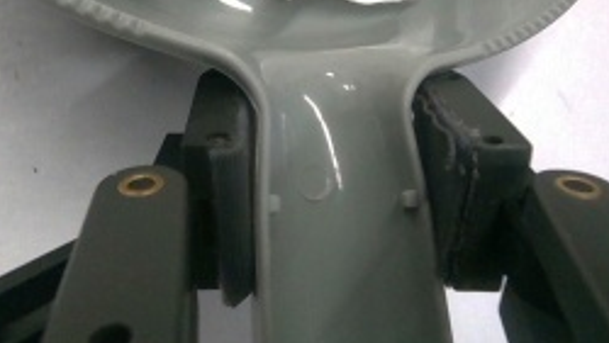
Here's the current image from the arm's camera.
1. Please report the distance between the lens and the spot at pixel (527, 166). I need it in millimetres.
80
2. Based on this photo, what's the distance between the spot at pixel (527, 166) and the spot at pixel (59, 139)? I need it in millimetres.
95
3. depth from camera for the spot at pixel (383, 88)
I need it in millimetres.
98
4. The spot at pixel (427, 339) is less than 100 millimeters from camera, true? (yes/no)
yes
